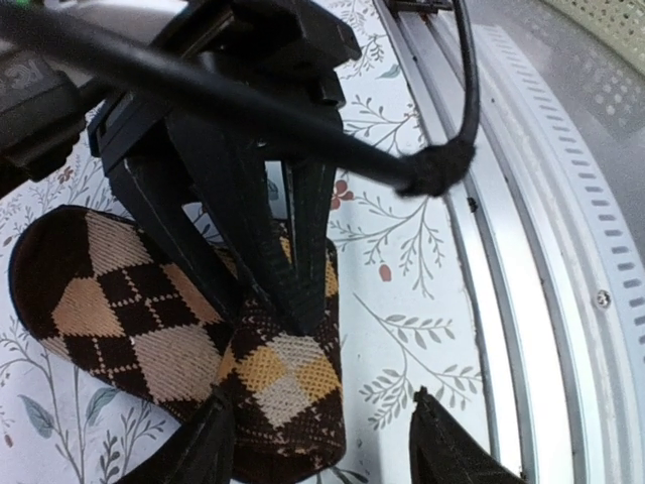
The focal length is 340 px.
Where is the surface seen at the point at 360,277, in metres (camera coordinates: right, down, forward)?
(0.018, 0.018, 0.152)

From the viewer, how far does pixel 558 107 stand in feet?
0.696

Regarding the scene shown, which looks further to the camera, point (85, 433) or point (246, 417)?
point (85, 433)

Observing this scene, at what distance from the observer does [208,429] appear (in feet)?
0.244

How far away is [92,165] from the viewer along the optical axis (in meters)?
0.192

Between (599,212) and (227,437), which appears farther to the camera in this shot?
(599,212)

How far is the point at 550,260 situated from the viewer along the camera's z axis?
152mm

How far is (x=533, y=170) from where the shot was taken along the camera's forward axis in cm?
18.0

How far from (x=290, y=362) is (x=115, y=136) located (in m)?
0.095

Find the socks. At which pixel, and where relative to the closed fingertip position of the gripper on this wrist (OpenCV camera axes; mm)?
(283, 382), offset (-11, -8, 4)

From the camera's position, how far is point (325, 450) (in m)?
0.093

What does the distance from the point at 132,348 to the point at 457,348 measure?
5.38 inches

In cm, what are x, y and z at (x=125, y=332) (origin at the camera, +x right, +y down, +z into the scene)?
(-8.2, 4.0, 12.6)

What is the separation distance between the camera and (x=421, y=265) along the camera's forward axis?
154mm

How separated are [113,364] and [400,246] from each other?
0.139 metres

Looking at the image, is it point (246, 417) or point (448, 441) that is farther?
point (246, 417)

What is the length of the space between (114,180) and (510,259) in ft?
0.580

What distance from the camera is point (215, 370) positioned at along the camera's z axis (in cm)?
12.0
